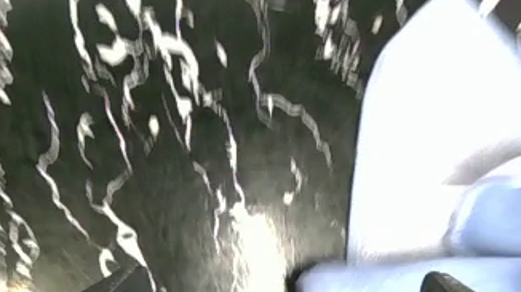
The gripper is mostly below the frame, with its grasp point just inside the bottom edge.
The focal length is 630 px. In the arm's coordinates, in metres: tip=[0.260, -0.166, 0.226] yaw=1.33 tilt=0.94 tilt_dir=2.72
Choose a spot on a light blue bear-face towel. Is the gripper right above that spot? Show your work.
Light blue bear-face towel: at (477, 158)
Spot straight below the gripper: (198, 259)
Gap right in the image ≈ 0.179 m
Gap up in the image ≈ 0.067 m
Image right, in the arm's axes = (cos(yaw), sin(yaw)) = (cos(1.33), sin(1.33)) = (0.238, 0.971)
Image up, in the arm's axes = (-sin(yaw), cos(yaw)) = (-0.971, 0.238)
Move = gap right × image right + gap up × image up = 0.179 × (0.238, 0.971) + 0.067 × (-0.971, 0.238) = (-0.022, 0.190) m
New position = tip + move = (0.260, -0.166) + (-0.022, 0.190) = (0.238, 0.024) m
Length of the move = √((-0.022)² + 0.190²) = 0.191 m
Lined up (within 0.02 m)? 0.191 ≥ 0.02, so no
